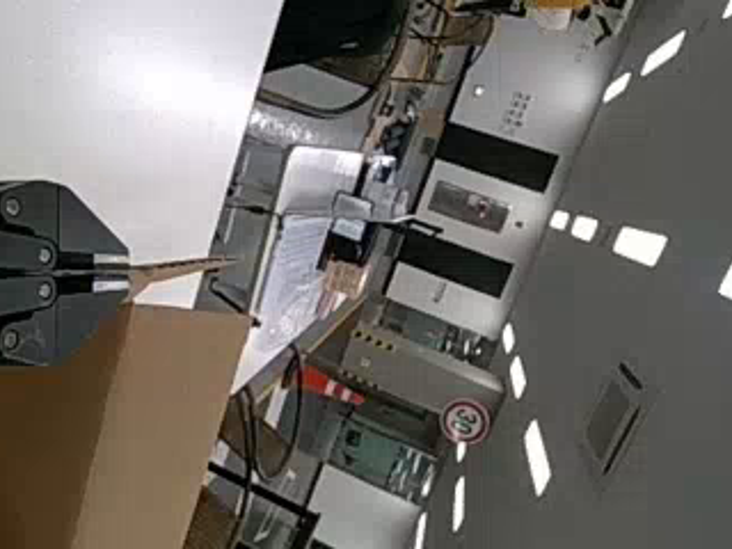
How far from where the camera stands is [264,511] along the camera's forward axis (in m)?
5.508

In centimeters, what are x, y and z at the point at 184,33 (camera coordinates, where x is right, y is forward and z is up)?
(-14.3, 37.7, 19.0)

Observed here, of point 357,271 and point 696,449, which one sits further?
point 696,449

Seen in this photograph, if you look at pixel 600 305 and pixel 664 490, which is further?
pixel 600 305

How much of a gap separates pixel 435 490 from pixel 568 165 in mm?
6621

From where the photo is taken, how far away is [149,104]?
36.6 centimetres

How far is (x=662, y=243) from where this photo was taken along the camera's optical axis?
4.400 meters

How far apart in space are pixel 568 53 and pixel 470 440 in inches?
294.13

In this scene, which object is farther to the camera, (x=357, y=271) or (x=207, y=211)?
(x=357, y=271)

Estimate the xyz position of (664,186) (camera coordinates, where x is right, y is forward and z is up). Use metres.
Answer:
(2.844, 4.933, 0.846)

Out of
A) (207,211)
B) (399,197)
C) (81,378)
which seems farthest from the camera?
(399,197)

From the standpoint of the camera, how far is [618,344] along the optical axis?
4501 millimetres

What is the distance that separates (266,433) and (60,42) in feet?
6.530

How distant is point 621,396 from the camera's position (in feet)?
13.236

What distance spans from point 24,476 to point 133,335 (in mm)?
107

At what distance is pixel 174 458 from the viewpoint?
0.300 meters

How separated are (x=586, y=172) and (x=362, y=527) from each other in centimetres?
728.3

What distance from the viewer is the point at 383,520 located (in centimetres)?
897.2

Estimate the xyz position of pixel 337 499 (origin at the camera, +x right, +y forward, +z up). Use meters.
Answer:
(-0.534, 9.028, -4.127)

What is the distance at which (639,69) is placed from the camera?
7542 millimetres

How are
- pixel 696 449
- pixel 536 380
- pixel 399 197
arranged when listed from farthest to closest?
1. pixel 536 380
2. pixel 696 449
3. pixel 399 197

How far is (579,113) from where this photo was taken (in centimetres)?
922.3

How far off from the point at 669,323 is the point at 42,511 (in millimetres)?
4247
